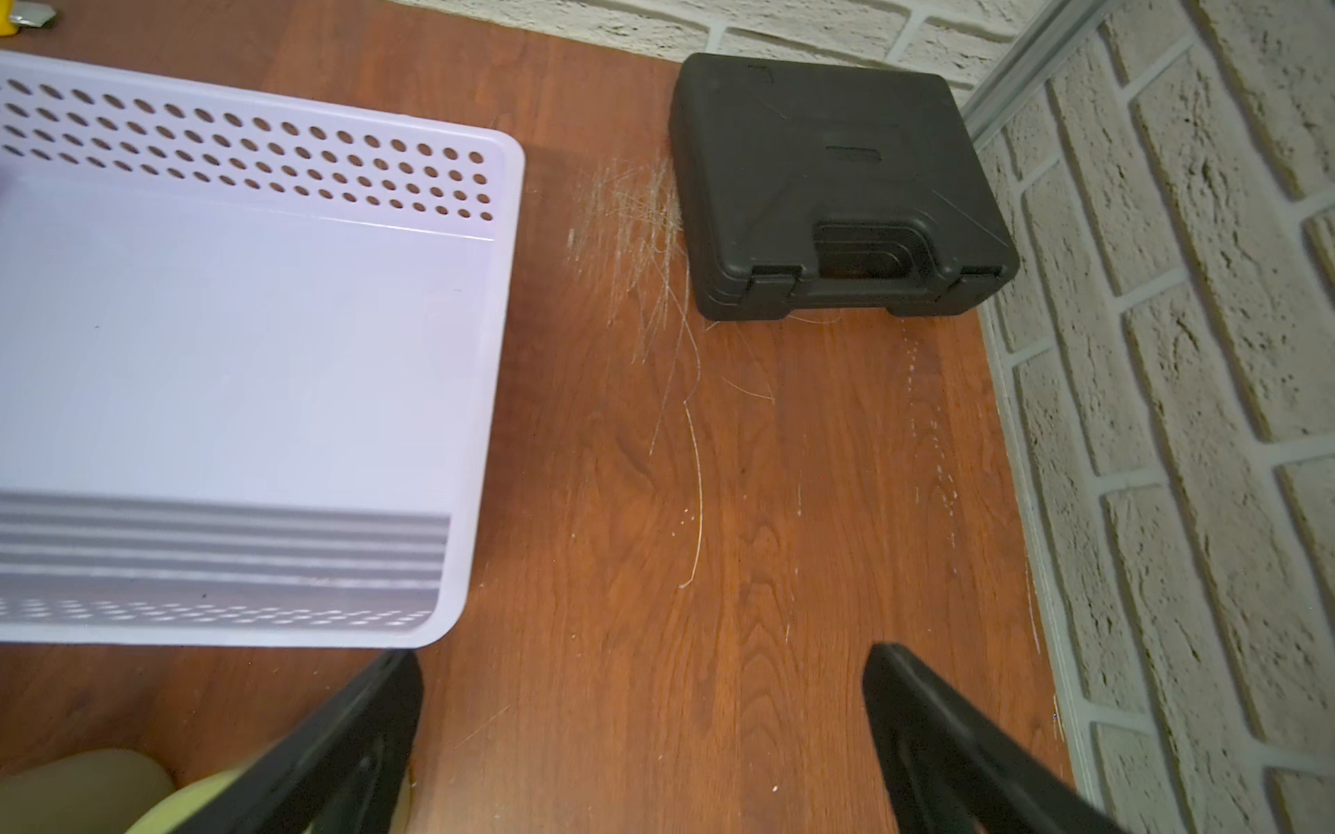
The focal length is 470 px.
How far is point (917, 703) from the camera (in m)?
0.079
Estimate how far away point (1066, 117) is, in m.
0.424
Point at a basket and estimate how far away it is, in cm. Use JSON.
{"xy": [257, 253], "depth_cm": 30.1}
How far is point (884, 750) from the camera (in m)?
0.091
